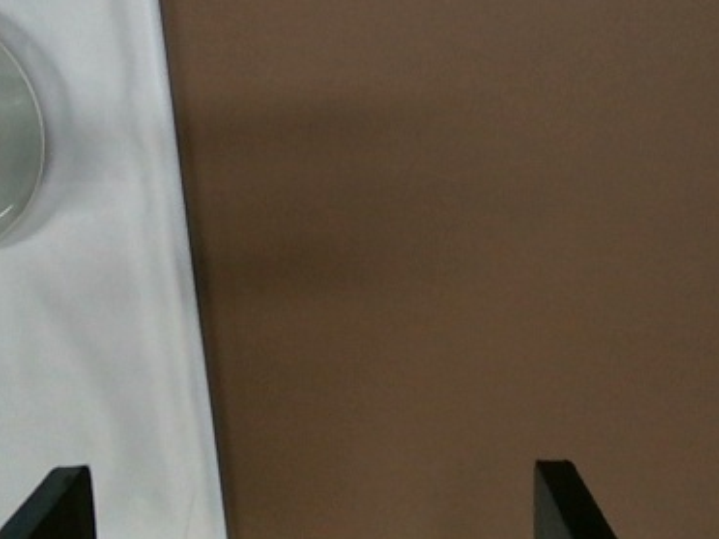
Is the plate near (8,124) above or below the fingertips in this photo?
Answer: In the photo, the plate near (8,124) is above the fingertips.
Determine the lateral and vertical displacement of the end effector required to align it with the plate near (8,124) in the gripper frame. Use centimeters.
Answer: Move 23.4 cm left and 7.3 cm up.
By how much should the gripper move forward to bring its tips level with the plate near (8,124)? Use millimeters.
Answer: That'd be 369 mm.
